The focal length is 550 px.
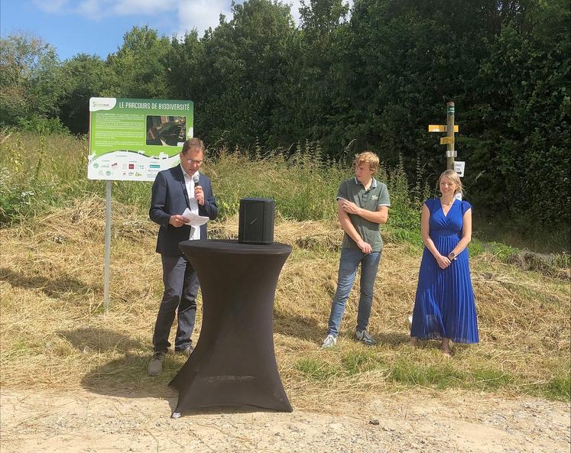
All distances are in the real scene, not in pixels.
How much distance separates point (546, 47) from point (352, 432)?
10.4 metres

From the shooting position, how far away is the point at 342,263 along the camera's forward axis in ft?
16.7

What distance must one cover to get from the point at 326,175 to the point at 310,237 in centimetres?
267

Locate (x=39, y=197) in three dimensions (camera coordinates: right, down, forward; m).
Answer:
(-3.69, -0.44, 8.21)

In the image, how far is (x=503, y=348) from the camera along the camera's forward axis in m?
5.32

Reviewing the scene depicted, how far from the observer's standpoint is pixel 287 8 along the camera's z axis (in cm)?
2559

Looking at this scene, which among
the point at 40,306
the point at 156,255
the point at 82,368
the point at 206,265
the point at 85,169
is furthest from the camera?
the point at 85,169

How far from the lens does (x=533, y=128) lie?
1154 centimetres

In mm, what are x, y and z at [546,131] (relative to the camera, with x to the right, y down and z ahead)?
(5389, -1960, 11312)

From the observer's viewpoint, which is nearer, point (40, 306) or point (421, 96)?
point (40, 306)

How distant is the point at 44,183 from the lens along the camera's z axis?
27.7ft

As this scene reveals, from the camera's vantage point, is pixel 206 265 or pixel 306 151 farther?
pixel 306 151

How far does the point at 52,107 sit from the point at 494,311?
106 feet

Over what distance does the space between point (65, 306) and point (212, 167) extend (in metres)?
5.08

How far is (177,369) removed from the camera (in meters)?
4.36

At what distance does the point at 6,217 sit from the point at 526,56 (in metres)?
10.4

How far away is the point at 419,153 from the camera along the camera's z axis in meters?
13.9

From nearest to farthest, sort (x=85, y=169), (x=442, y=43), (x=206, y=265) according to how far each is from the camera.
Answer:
(x=206, y=265) < (x=85, y=169) < (x=442, y=43)

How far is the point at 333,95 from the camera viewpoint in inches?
646

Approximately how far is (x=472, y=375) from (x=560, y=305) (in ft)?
8.48

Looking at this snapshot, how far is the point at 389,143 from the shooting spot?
47.5 feet

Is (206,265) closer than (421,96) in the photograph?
Yes

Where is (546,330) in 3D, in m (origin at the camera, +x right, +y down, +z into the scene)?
(2.77, 1.11, 5.82)
